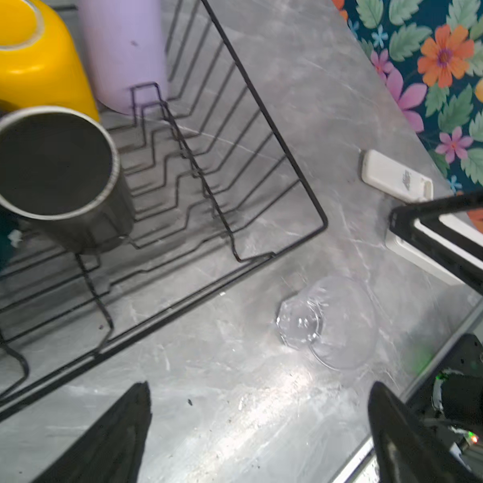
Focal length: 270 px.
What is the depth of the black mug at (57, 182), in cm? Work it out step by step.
Actual span ≈ 7.7 cm
Edges: (32, 221), (97, 123)
Span in the image = √((97 - 32)² + (221 - 123)²) = 118 px
Depth = focal length · actual span / span in the image = 270 · 7.7 / 118 = 17.6 cm
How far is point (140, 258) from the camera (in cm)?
29.9
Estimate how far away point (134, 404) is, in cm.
7.8
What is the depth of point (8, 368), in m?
0.24
